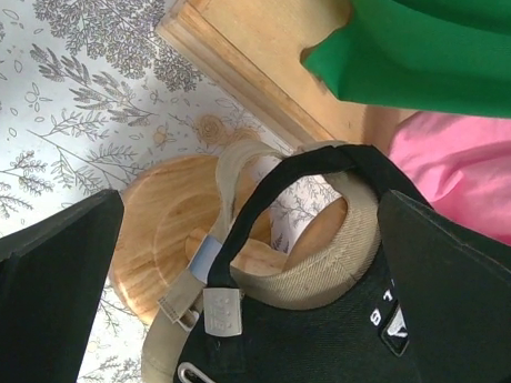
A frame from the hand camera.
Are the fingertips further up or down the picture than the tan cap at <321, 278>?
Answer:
up
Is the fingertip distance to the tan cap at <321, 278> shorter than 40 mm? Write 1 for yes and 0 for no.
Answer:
0
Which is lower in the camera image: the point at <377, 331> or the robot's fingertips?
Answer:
the point at <377, 331>
